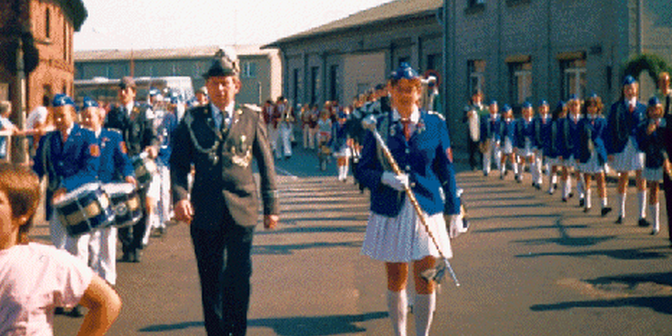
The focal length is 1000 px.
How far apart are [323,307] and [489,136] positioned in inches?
737

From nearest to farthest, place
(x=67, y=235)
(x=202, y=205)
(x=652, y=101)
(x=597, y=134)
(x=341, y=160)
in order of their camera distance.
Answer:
1. (x=202, y=205)
2. (x=67, y=235)
3. (x=652, y=101)
4. (x=597, y=134)
5. (x=341, y=160)

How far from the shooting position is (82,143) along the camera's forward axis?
27.7 ft

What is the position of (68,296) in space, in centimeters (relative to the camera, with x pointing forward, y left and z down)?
(327, 87, 42)

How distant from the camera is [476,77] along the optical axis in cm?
3714

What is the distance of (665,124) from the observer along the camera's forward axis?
12299 millimetres

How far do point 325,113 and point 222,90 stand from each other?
26057 millimetres

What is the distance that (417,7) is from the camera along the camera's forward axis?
150ft

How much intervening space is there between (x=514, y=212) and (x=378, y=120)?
10188mm

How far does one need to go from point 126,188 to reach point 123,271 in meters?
3.18

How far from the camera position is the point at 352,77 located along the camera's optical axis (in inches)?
2018

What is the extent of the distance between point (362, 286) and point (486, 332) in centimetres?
237

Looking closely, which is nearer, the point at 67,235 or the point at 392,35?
the point at 67,235

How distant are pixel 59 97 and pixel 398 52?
1456 inches

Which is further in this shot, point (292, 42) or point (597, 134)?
point (292, 42)

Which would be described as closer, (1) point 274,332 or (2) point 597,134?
(1) point 274,332

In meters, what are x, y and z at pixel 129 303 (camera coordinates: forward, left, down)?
(8.99, 1.85, 1.21)

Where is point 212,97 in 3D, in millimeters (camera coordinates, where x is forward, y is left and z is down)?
(6781, 831, -477)

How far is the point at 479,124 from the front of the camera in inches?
1072

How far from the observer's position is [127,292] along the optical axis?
9581 millimetres

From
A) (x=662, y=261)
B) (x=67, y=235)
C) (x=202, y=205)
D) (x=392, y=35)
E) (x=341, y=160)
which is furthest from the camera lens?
(x=392, y=35)

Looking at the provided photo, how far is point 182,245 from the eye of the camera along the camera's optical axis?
13.2 metres

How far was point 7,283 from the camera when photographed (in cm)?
320
